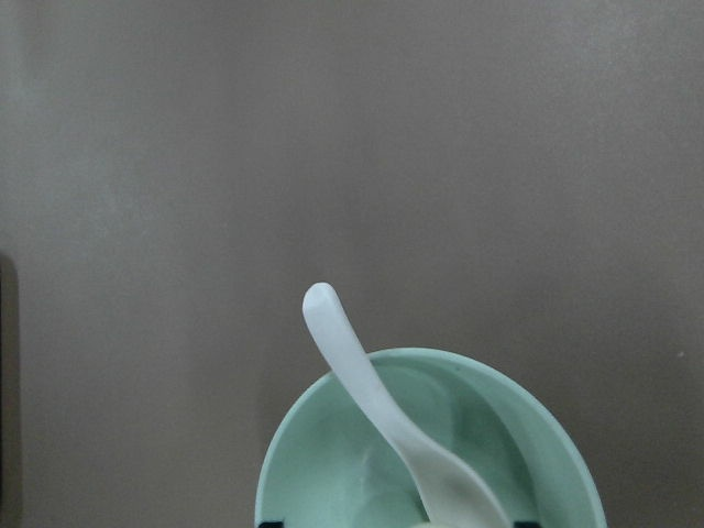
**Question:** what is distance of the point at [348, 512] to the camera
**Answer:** It's about 0.241 m away.

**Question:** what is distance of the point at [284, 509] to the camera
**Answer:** It's about 0.229 m away.

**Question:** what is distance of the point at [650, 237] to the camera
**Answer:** It's about 0.236 m away.

